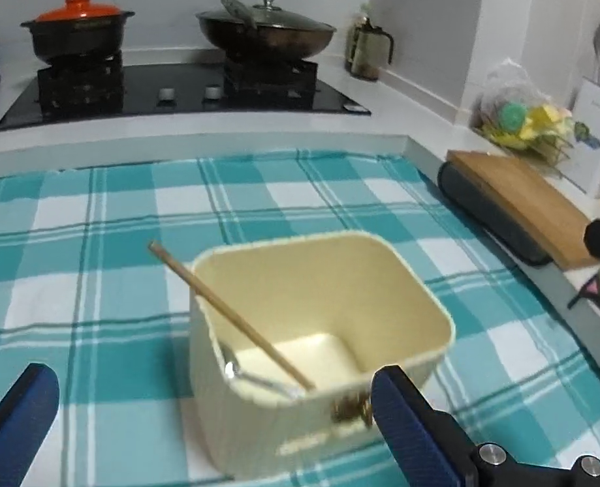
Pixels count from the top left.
> For this image, is the cream bin seen at [405, 282] less than 60 cm away from the camera? (yes/no)
yes
> Tell me how much more distant the surface at [313, 117] is than the kitchen worktop seen at [150, 134]. In centimetres, please.
Looks like 16.5 cm.
> Say which is more distant from the camera: the surface at [469, 255] or the surface at [180, 99].
Looks like the surface at [180, 99].
> How far away from the viewer does the surface at [448, 444] sit (centimetres)?
It's roughly 7.8 cm from the lens.
> In three-dimensional space, how far apart are the kitchen worktop seen at [150, 134] and the surface at [180, 99] (centimetres)?
Somewhere around 18.2 cm.
> From where the camera stands, is the surface at [358, 277] or the surface at [469, 171] closer?
It's the surface at [358, 277].
> Need depth of the surface at [129, 14] from the camera. In centimetres, please.
The camera is 71.4 cm from the surface at [129, 14].
> Estimate the true distance between the surface at [129, 14] and the cream bin seen at [405, 282]. In centimetres, please.
79.5 cm or so.
